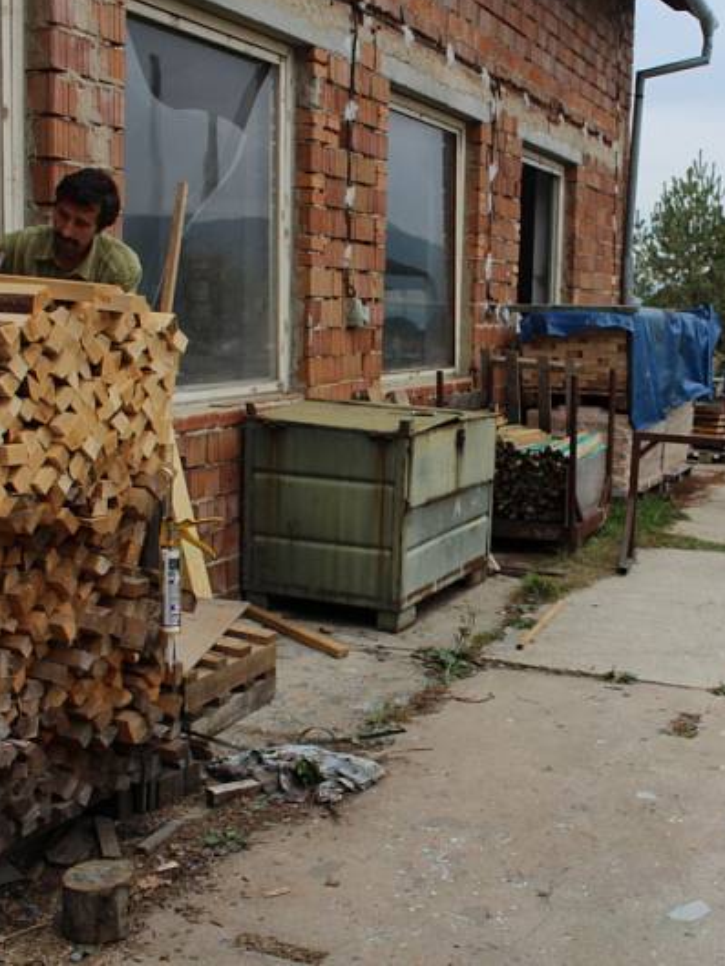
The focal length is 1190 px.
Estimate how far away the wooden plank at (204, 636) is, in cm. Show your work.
Edge pixels: (245, 602), (181, 667)
Physical size ~ 32.7 cm
Apparent size = sqrt((245 - 181)**2 + (667 - 602)**2) = 91 px
Depth = focal length * physical size / apparent size = 1190 * 32.7 / 91 = 427.6 cm
